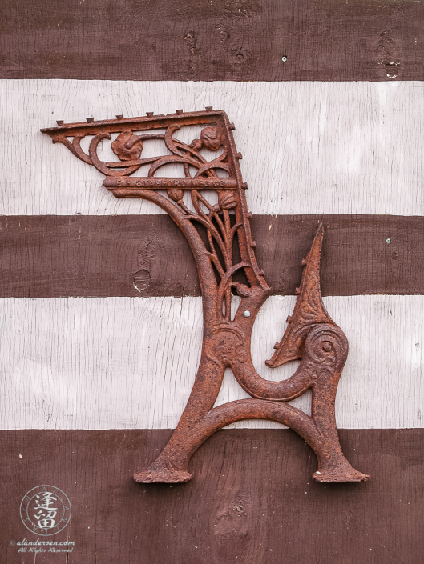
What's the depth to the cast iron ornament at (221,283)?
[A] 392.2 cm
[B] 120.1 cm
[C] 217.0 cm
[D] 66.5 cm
B
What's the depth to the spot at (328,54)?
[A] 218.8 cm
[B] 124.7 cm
B
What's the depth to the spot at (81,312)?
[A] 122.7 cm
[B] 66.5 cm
A
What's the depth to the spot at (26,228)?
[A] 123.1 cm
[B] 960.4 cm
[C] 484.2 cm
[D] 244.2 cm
A
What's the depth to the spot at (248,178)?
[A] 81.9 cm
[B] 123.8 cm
B
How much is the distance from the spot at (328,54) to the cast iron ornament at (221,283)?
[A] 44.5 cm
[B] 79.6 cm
A
